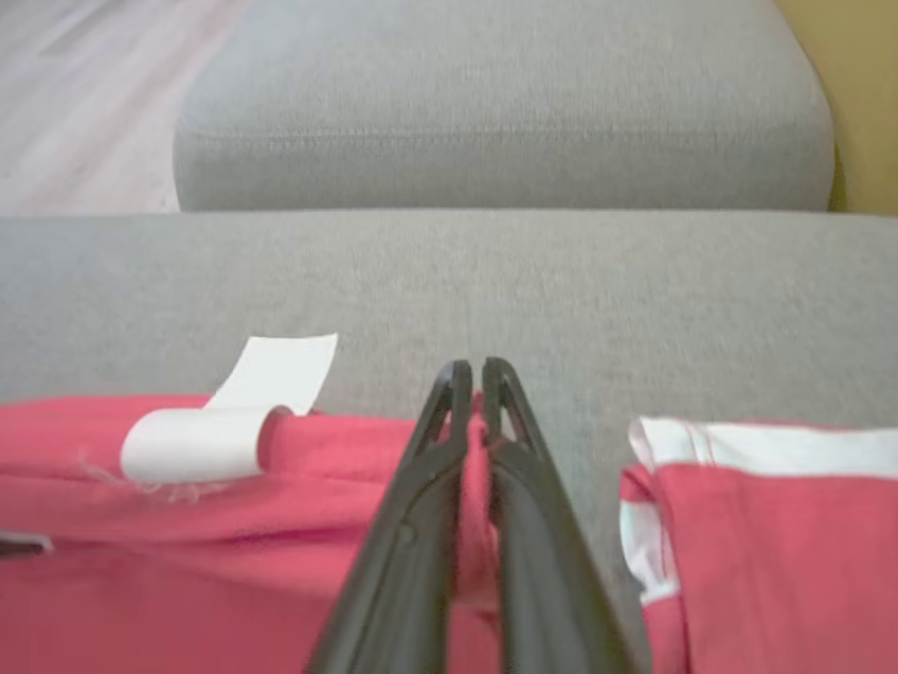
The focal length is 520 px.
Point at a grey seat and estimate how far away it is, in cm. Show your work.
Position in the image: (482, 57)
Edges: (213, 61), (807, 60)
Size in pixels = √((807 − 213)² + (61 − 60)²) = 594 px
Physical size ≈ 49.9 cm
Depth = focal length × physical size / size in pixels = 520 × 49.9 / 594 = 43.7 cm
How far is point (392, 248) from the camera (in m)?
0.27
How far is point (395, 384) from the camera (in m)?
0.20
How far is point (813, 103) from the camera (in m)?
0.39
